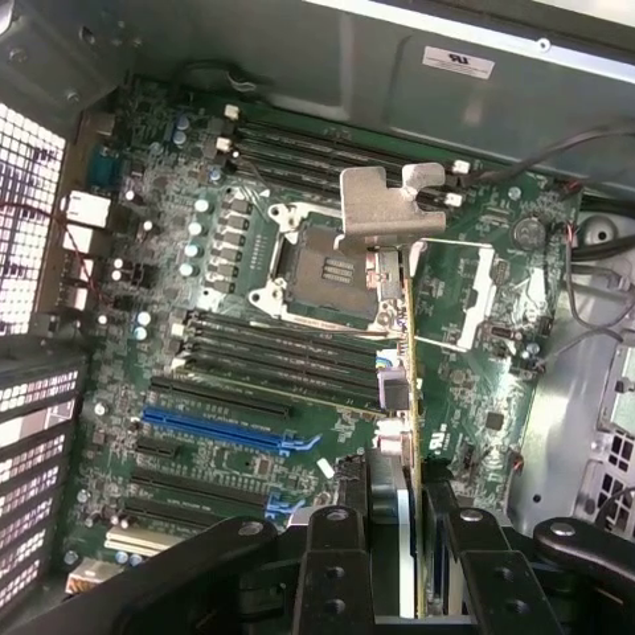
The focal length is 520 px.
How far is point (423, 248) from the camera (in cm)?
32.9
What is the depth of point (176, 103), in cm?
32.6
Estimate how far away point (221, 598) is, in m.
0.093
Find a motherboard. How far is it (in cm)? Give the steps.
Pixel: (257, 363)
Edge pixels: (91, 318), (527, 415)
Apparent span = √((527 − 91)² + (415 − 318)²) = 447 px
Actual span ≈ 28.6 cm
Depth = focal length × actual span ÷ apparent span = 520 × 28.6 ÷ 447 = 33.3 cm
